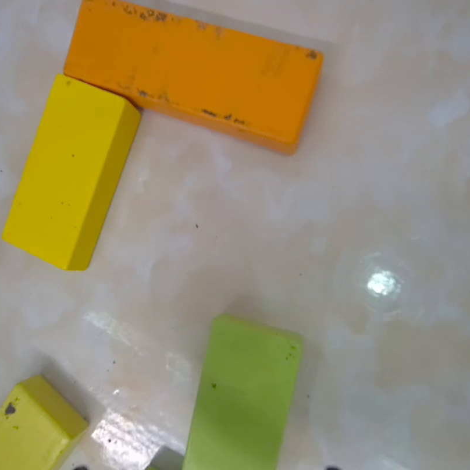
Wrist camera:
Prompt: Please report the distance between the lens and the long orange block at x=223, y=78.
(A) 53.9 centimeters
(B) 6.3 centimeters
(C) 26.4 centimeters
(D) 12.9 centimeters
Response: D

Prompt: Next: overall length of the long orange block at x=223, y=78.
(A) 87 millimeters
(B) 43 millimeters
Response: A

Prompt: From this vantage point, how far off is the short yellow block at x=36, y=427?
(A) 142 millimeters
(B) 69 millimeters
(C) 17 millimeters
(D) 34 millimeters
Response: A

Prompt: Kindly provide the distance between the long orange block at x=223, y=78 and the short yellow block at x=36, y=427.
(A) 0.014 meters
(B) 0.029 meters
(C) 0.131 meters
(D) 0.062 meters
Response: C

